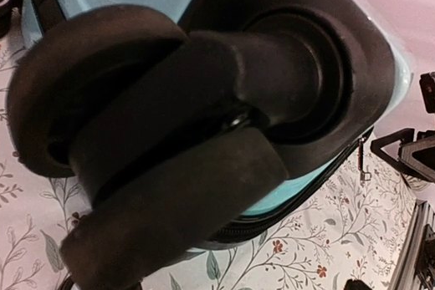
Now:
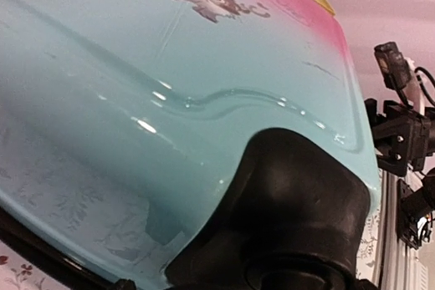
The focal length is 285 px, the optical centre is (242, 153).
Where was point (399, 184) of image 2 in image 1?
[426, 229]
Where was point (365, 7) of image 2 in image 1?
[428, 53]
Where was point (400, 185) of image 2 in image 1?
[426, 230]
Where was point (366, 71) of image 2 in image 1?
[418, 114]
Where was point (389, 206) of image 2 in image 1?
[412, 243]
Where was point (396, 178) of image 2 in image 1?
[424, 223]
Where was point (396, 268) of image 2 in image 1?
out of view
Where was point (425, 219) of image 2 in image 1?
out of view
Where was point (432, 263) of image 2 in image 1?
out of view
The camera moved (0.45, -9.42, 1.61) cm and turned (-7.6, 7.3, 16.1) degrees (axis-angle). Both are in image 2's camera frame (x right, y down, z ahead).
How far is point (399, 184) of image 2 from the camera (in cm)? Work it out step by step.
In image 1: (426, 229)
Lens distortion: too large to triangulate
Estimated depth ~ 62.9 cm
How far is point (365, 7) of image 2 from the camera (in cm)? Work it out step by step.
In image 1: (428, 53)
Lens distortion: too large to triangulate
Estimated depth ~ 58.5 cm
